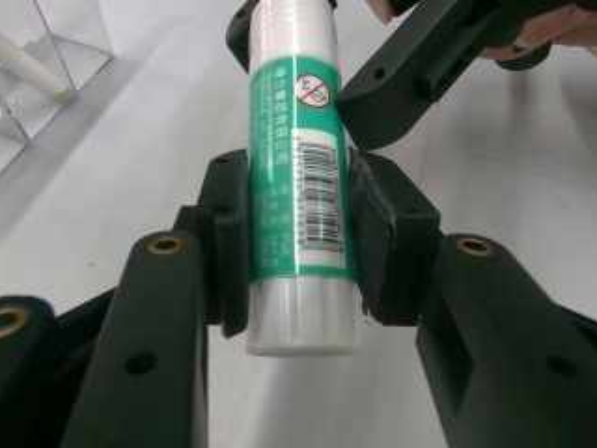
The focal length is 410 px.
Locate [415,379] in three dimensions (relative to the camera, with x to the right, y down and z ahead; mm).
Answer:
(46, 61, 162)

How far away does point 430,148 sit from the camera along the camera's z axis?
0.231 metres

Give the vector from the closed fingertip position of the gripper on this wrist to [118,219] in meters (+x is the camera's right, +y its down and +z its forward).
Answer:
(-0.083, 0.002, 0.079)

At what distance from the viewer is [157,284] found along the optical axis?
64 millimetres

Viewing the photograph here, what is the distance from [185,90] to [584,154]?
9.18 inches

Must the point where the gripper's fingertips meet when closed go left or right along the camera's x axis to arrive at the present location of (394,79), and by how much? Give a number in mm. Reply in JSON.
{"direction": "right", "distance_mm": 25}

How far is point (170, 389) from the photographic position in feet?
0.153

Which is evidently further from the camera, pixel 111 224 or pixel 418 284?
pixel 111 224

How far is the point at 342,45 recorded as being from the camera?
27.6 cm

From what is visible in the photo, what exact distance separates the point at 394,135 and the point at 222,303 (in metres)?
0.068

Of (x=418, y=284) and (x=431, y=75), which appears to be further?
(x=431, y=75)

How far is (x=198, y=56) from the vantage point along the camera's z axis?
10.09 inches

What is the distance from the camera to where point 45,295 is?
164mm

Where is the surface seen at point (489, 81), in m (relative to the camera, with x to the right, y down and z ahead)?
(0.123, -0.092, 0.269)

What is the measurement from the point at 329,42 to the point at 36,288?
15.3cm

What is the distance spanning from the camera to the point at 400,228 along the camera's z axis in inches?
2.78

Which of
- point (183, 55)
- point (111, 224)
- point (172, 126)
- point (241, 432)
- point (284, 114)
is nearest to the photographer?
point (284, 114)

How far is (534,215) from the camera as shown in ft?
0.697

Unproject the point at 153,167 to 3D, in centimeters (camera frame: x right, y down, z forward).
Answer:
(-7.5, -3.0, 20.6)

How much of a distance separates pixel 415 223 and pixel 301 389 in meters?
0.108

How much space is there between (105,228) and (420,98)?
148 millimetres

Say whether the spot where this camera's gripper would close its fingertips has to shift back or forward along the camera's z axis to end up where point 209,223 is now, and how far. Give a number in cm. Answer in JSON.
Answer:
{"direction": "back", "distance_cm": 3.5}

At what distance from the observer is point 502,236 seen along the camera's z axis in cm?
20.4

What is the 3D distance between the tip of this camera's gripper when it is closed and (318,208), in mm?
24

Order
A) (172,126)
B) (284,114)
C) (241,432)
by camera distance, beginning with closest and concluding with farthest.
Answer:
(284,114) → (241,432) → (172,126)

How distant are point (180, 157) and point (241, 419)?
0.429 feet

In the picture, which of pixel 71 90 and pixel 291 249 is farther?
pixel 71 90
